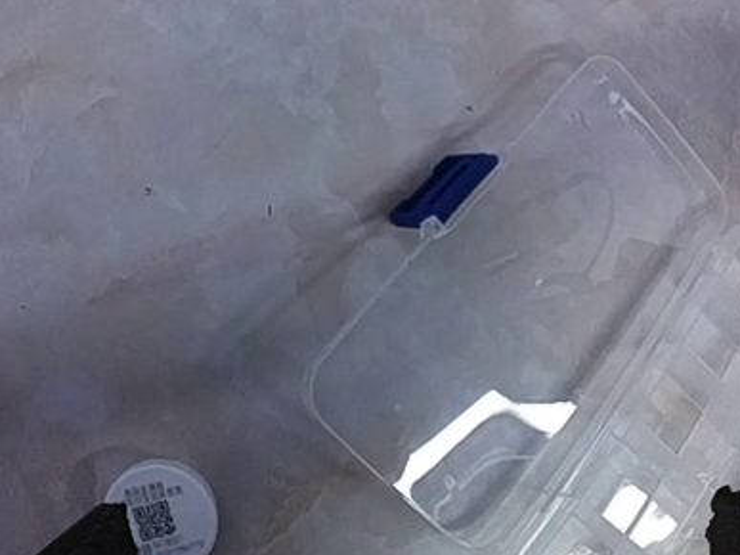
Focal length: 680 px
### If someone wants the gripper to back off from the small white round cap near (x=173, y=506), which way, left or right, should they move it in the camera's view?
right

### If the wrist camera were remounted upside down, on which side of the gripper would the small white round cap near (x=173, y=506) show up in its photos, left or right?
right

